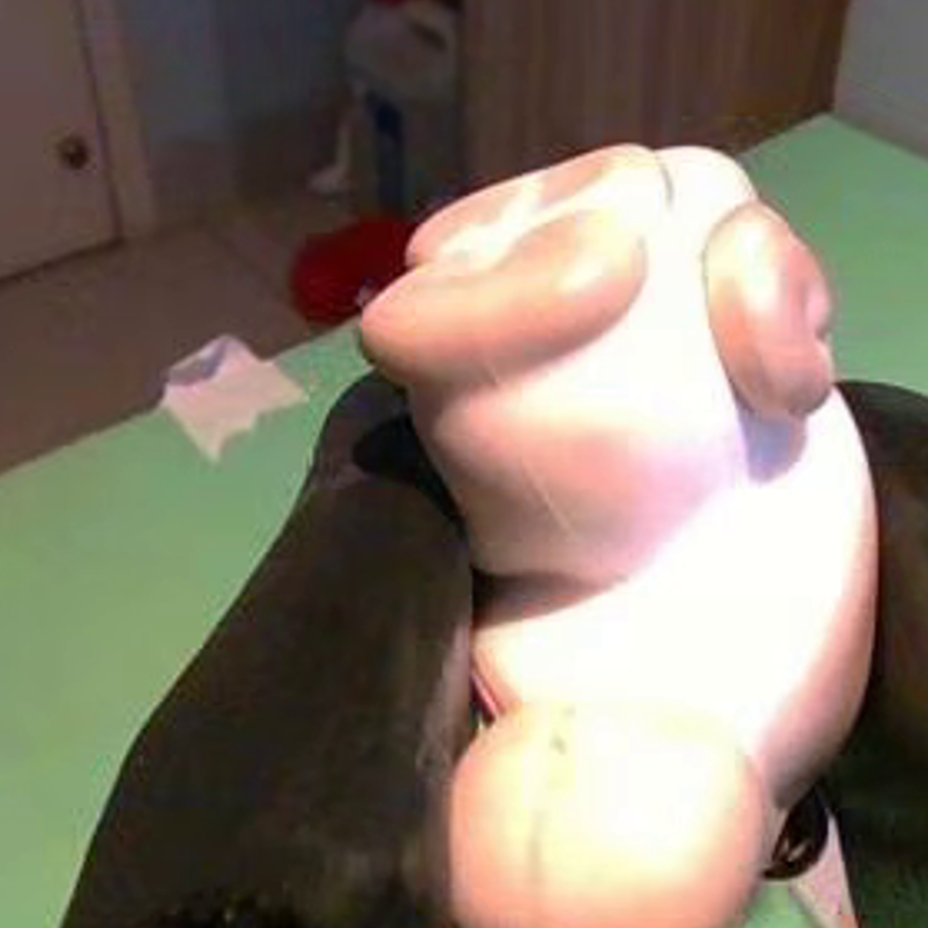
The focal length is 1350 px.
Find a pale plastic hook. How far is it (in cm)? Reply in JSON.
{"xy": [620, 633], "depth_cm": 7.2}
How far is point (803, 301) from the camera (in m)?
0.075
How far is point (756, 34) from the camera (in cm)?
86.9
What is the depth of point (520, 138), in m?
1.151
